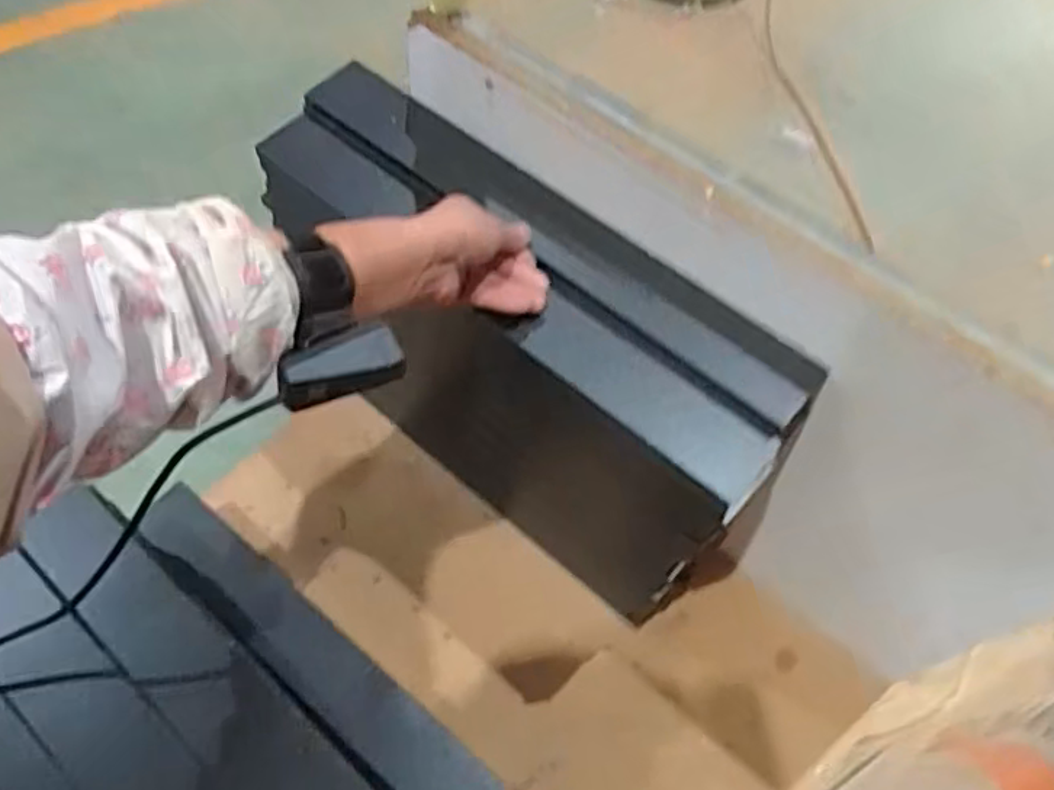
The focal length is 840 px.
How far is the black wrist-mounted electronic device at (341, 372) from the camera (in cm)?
47.1
